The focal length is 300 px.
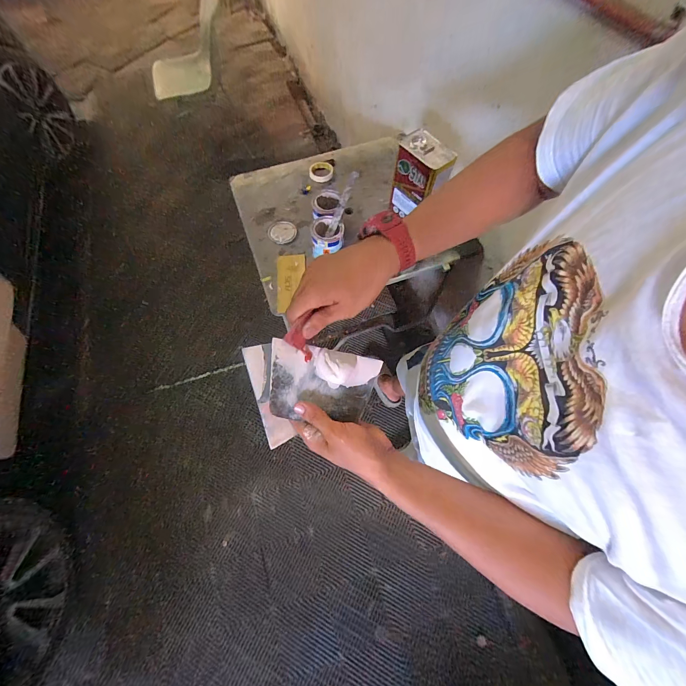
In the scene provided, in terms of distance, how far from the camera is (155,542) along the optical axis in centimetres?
128.1

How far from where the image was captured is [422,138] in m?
0.914

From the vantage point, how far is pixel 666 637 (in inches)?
7.58

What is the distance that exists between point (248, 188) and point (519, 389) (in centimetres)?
117.3

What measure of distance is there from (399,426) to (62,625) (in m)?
1.382

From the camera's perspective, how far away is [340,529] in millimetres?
1292

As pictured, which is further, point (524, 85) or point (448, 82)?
point (448, 82)

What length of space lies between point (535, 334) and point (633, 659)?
0.249m

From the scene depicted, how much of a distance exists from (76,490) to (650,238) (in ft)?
5.613

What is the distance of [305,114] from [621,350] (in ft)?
9.284

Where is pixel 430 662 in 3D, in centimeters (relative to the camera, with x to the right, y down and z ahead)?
(31.8, 116.5, 111.3)

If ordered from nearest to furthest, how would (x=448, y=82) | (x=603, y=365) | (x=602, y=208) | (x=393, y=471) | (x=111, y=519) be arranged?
(x=603, y=365)
(x=602, y=208)
(x=393, y=471)
(x=448, y=82)
(x=111, y=519)

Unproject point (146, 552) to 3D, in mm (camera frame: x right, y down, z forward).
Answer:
(-806, 859, 1249)

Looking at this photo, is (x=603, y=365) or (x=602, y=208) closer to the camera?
(x=603, y=365)

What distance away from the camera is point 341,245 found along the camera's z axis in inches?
38.04

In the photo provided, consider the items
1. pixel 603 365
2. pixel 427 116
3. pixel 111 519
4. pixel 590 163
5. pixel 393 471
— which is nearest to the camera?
pixel 603 365

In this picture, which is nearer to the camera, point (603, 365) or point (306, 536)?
point (603, 365)

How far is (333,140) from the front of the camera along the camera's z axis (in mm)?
2349

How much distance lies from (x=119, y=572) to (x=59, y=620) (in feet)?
0.613

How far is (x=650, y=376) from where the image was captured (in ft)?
0.564

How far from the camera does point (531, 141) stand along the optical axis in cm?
35.2

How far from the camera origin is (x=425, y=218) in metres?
0.409

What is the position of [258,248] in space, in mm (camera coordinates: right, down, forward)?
(-293, -328, 1056)
